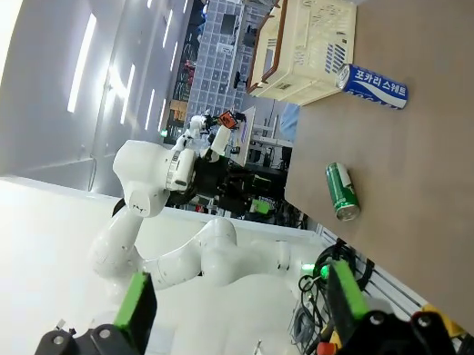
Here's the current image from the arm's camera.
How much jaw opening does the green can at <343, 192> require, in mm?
49mm.

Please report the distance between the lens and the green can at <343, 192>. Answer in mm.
630mm.

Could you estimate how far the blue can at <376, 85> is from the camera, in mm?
487mm.

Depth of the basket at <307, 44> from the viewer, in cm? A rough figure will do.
73cm.

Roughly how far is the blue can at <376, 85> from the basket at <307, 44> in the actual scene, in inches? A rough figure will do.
12in.

